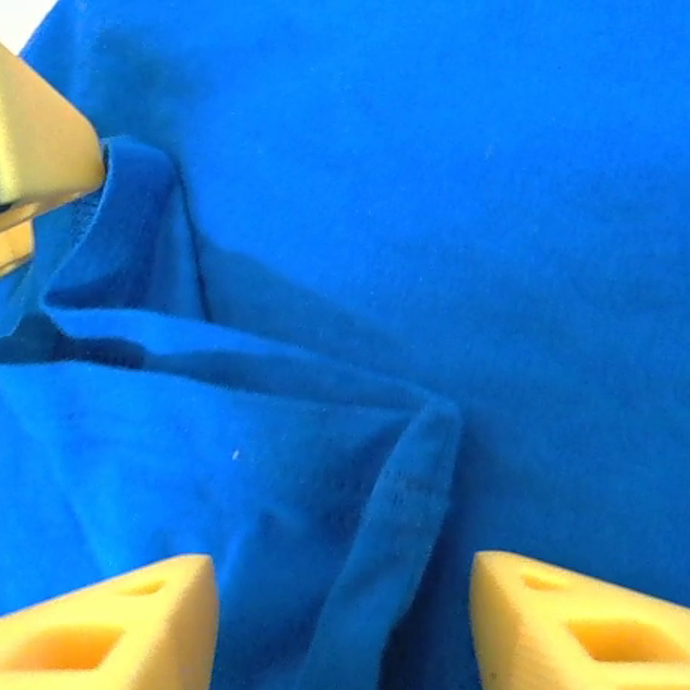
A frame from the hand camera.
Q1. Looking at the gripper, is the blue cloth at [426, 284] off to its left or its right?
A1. right

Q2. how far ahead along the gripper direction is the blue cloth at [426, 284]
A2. 0.036m

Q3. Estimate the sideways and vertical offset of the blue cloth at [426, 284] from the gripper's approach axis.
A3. right: 0.016m and up: 0.037m

